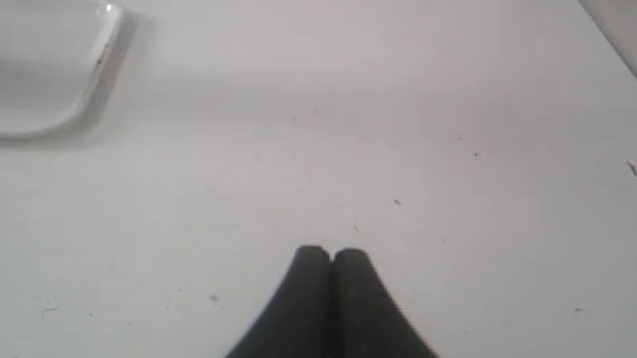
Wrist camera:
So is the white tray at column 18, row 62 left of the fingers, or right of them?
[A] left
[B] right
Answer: A
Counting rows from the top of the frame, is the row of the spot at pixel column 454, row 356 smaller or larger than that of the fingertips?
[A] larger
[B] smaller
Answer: A
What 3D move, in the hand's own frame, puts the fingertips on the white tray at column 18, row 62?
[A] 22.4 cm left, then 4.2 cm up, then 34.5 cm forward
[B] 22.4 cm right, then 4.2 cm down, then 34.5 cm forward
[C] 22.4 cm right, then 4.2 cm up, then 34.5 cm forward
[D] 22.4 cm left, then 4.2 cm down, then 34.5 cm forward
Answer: D
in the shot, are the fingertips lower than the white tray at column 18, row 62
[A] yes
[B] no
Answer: A
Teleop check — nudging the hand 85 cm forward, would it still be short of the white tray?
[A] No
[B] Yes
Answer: A
